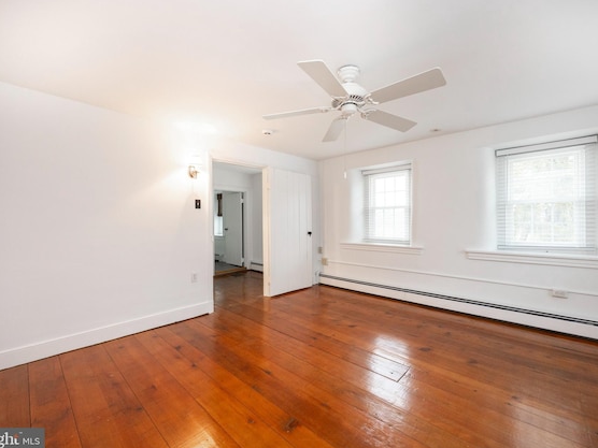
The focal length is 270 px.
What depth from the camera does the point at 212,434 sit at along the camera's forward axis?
157 cm

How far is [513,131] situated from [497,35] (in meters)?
1.91

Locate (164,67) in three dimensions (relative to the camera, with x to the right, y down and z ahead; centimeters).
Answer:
(-101, -118, 205)

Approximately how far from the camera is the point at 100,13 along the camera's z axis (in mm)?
1544

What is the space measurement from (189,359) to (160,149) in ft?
7.59

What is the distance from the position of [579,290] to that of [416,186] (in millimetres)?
2122

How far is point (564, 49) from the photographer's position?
1711mm

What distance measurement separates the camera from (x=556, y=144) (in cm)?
289

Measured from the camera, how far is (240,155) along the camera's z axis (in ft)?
12.9

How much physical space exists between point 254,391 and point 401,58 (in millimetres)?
2610

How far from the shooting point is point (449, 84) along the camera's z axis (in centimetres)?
218

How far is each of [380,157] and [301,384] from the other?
347 cm

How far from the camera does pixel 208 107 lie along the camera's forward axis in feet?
9.01

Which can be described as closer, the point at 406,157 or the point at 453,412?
the point at 453,412

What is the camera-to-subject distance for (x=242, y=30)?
63.9 inches

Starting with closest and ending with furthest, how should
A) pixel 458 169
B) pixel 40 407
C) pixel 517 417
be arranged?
pixel 517 417 → pixel 40 407 → pixel 458 169

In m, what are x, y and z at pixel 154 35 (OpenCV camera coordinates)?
(-0.90, -1.17, 1.71)

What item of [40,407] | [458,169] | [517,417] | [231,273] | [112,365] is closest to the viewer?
[517,417]

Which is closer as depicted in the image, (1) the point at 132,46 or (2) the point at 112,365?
(1) the point at 132,46

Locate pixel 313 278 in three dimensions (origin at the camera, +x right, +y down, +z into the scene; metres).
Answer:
(0.29, 1.04, 5.03)

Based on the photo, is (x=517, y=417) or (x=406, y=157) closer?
(x=517, y=417)

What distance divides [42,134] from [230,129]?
5.67 ft

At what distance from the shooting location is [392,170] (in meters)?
4.37
